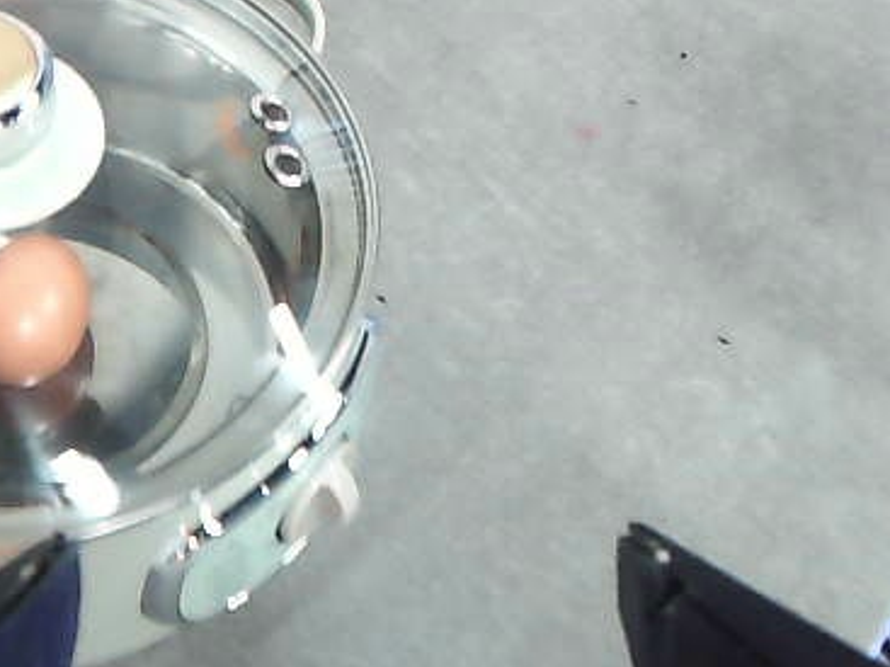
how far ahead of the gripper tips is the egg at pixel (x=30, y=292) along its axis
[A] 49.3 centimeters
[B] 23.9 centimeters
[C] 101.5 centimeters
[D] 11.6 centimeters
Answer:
B
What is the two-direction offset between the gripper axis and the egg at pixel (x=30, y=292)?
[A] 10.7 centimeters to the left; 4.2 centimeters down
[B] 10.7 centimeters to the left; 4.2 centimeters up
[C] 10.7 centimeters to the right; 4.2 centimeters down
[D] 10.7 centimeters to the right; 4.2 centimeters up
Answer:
A
